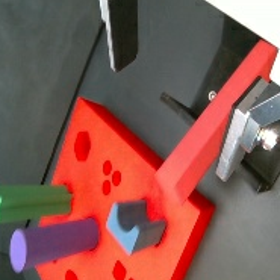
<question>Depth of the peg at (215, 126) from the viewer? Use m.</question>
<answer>0.201</answer>
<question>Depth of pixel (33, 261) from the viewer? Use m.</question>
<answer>0.250</answer>
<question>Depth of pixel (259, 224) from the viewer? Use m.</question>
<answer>0.248</answer>
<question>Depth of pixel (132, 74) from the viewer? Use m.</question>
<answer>0.374</answer>
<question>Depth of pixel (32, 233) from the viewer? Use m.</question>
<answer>0.255</answer>
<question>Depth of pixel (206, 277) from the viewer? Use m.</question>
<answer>0.277</answer>
